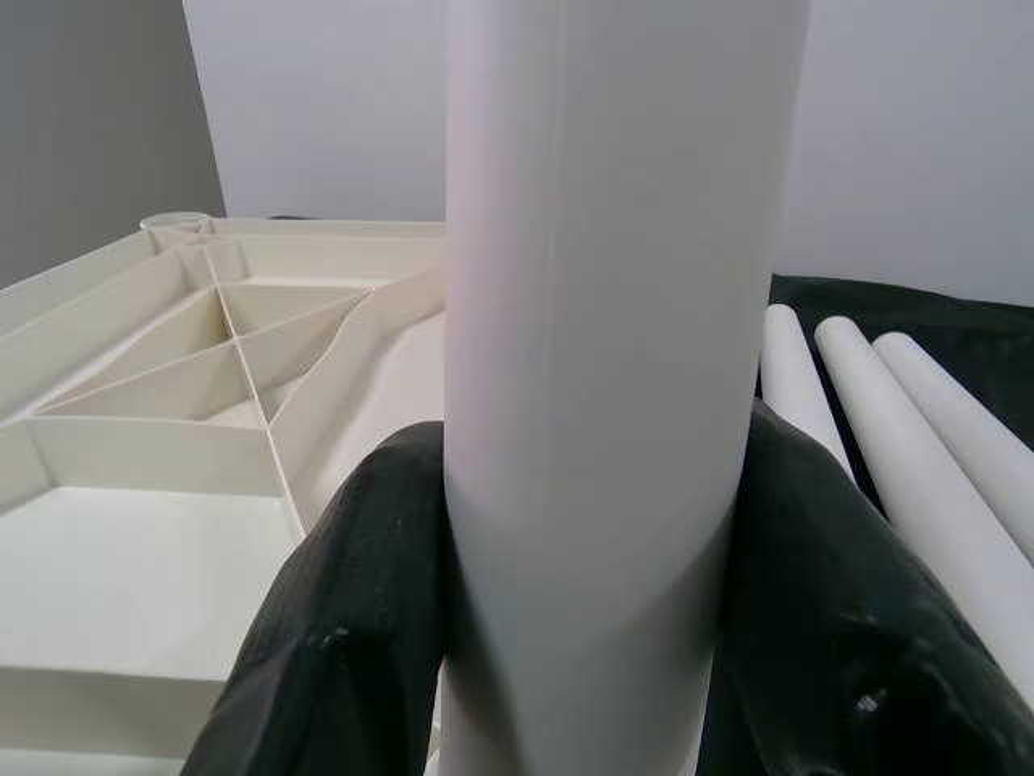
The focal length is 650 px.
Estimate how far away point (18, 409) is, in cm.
29.0
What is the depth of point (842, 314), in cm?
46.1
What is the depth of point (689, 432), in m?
0.06
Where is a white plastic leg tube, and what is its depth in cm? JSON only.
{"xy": [619, 128], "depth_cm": 5.6}
